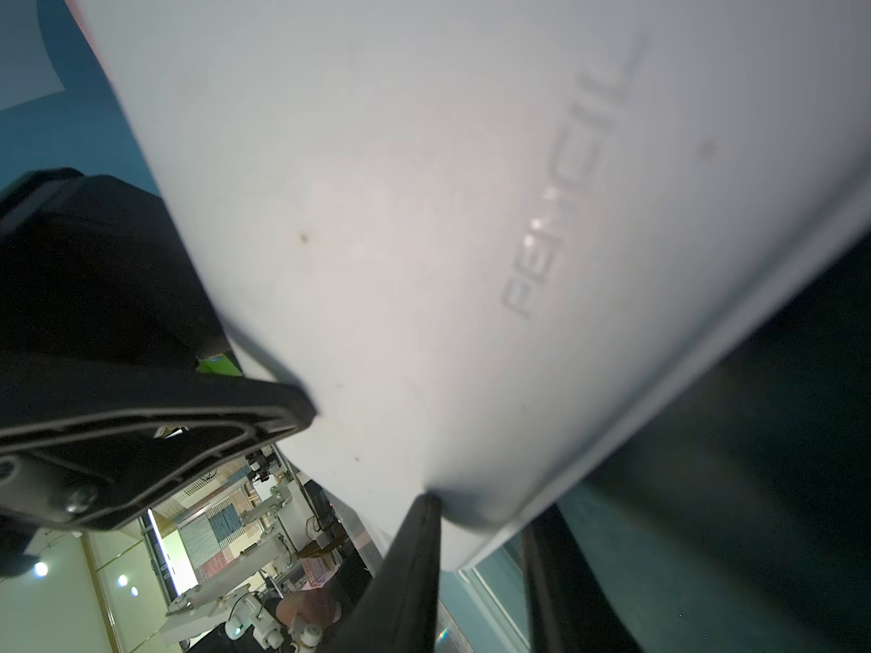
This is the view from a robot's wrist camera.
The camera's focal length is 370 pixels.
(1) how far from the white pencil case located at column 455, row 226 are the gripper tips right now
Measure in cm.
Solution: Around 7.7 cm
